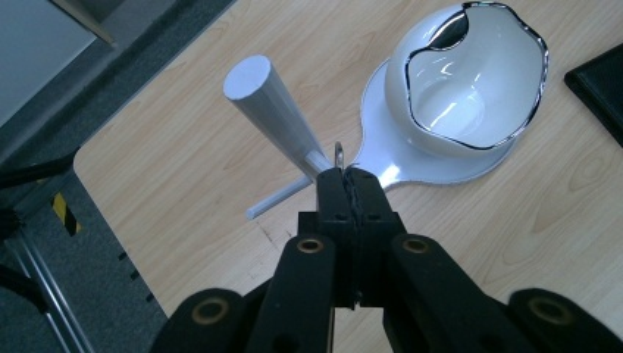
Question: Find the distance between the spot at pixel [96, 86] and the camera.
1) 124.3 cm 2) 464.4 cm 3) 240.2 cm
Answer: 1) 124.3 cm

Question: Who is nearer to the camera, the spot at pixel [109, 36] or the spot at pixel [229, 190]?
1) the spot at pixel [229, 190] 2) the spot at pixel [109, 36]
Answer: 1) the spot at pixel [229, 190]

Question: Check whether the distance from the camera to the spot at pixel [121, 128] exceeds 80 cm.
1) No 2) Yes
Answer: 1) No

